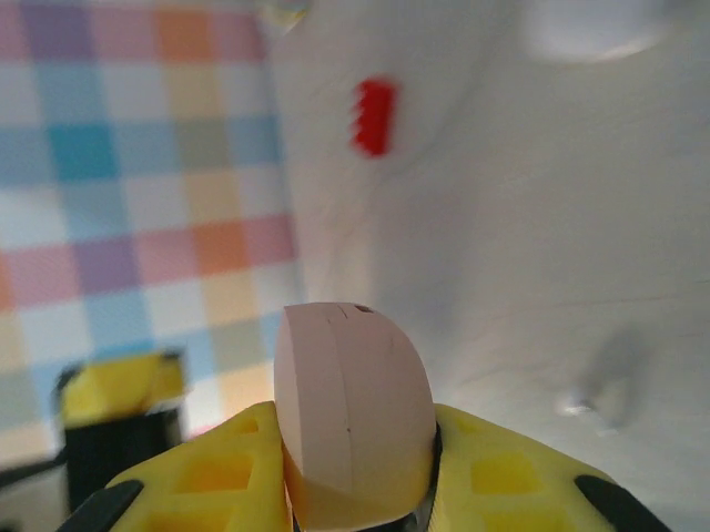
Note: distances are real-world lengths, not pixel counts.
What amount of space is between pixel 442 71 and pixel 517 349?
0.204m

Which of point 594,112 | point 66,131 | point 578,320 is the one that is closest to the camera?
point 594,112

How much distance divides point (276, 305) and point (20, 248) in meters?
0.395

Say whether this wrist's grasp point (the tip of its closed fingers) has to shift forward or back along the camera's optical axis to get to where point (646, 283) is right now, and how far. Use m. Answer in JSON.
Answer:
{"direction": "forward", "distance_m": 0.113}

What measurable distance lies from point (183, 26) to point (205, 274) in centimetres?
40.5

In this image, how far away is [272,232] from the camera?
2.547 feet

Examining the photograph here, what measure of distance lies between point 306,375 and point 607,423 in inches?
9.09

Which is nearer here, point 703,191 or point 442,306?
point 703,191

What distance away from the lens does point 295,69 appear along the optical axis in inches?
23.09

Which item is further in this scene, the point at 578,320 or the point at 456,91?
the point at 456,91

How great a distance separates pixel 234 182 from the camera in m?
0.746

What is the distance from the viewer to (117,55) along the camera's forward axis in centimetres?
66.5

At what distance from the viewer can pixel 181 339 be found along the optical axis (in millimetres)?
726

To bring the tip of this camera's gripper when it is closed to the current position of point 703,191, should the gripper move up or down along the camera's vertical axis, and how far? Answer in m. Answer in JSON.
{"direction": "up", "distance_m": 0.066}

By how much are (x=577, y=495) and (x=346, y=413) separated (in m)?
0.035

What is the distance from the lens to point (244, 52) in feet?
2.426

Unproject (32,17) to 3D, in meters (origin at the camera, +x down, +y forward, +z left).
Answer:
(-0.359, 0.621, 0.455)

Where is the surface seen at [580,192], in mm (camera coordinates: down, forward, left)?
(-40, 229, -122)

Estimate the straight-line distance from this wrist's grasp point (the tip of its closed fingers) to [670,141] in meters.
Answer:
0.187

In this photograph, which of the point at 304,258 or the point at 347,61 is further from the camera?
the point at 304,258

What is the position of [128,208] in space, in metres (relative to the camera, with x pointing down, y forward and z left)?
(-0.093, 0.683, 0.349)

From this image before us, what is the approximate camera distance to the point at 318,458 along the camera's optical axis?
0.070 metres

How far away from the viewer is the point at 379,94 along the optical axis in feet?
1.214

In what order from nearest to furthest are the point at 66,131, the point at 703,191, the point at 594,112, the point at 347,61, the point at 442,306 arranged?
the point at 703,191
the point at 594,112
the point at 442,306
the point at 347,61
the point at 66,131

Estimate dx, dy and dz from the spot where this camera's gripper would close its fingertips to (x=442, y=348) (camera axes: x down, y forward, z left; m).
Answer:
(0.035, 0.286, -0.079)

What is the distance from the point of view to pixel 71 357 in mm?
664
